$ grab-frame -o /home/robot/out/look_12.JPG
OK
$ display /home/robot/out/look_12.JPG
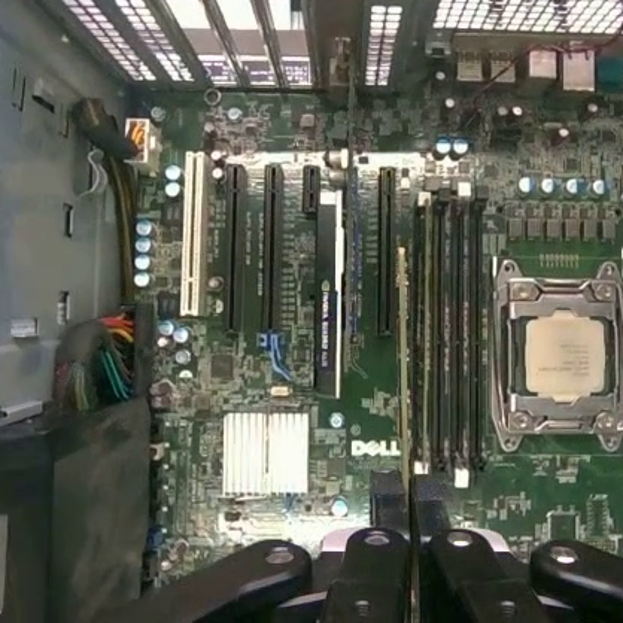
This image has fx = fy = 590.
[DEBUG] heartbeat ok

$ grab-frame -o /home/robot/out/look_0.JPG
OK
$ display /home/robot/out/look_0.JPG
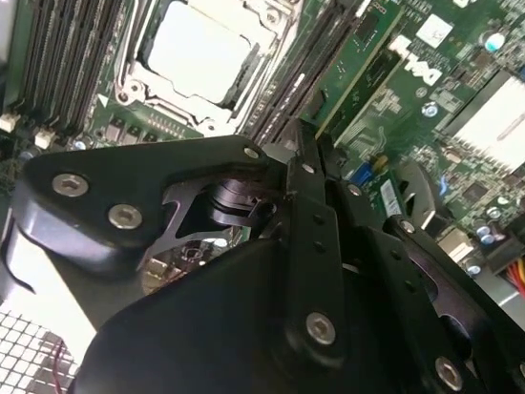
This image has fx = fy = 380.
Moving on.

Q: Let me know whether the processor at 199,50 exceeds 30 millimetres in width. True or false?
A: True.
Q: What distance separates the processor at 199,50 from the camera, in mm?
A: 189 millimetres.
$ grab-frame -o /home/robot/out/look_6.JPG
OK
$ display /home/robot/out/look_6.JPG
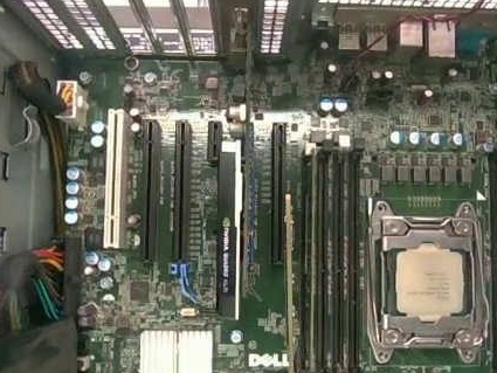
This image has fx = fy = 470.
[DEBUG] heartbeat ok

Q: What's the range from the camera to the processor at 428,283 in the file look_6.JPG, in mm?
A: 291 millimetres.
